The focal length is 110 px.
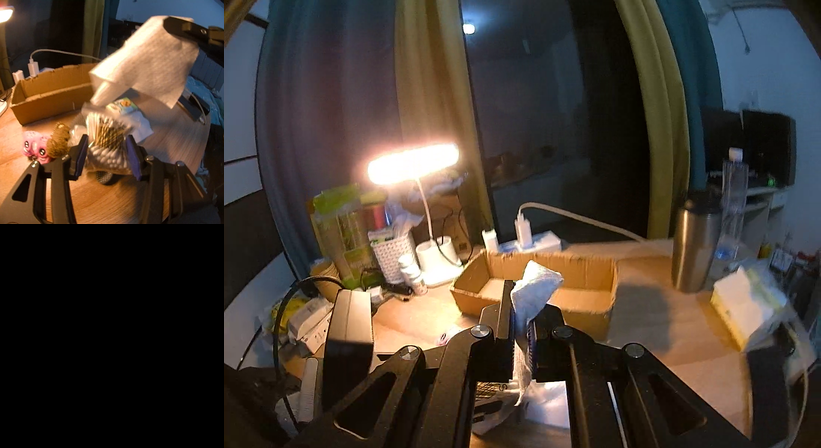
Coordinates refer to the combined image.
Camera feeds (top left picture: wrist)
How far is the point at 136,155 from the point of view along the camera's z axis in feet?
0.27

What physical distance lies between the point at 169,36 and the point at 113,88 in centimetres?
8.9

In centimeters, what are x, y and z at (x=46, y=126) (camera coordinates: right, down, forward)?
(-14.5, 3.3, 20.1)

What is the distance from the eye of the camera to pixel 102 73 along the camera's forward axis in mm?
124

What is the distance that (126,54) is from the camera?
0.325ft

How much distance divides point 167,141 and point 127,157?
15.4 centimetres

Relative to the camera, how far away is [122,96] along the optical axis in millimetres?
316

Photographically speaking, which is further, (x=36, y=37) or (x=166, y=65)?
(x=36, y=37)

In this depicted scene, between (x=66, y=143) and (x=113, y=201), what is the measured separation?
0.399 ft

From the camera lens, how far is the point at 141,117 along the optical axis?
0.787 ft

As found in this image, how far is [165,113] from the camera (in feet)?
0.94

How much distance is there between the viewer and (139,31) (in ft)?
0.29

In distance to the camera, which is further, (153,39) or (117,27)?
(117,27)

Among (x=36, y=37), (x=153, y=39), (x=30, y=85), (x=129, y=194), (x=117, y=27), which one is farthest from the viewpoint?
(x=117, y=27)

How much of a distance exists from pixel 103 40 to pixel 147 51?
1.02m

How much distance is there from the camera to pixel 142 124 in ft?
0.75

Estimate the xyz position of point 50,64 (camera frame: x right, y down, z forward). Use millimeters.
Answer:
(-501, -389, 689)
